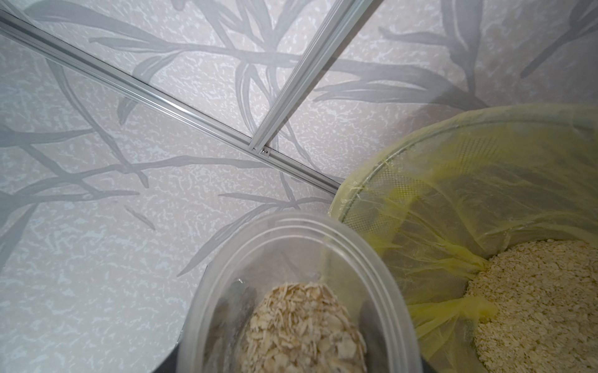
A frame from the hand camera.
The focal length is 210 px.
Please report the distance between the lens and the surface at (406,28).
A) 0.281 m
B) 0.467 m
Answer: A
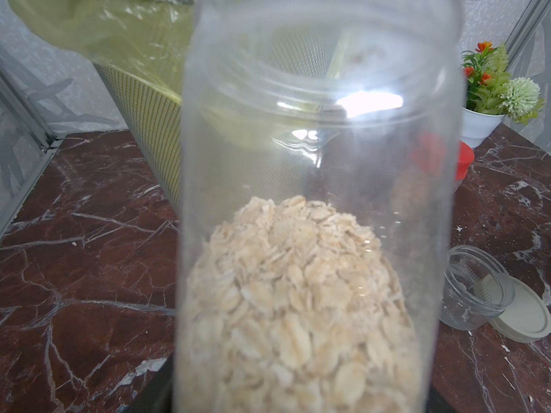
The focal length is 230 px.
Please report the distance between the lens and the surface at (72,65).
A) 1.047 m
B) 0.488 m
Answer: B
